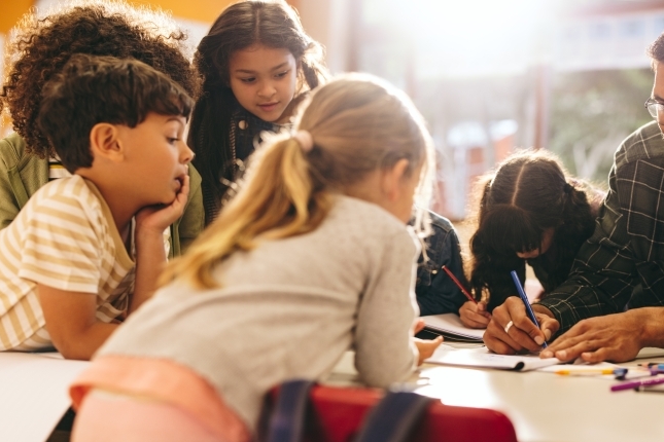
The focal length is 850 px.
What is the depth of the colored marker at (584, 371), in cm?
143.8
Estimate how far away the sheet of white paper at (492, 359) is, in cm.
159.0
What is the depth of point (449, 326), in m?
1.976
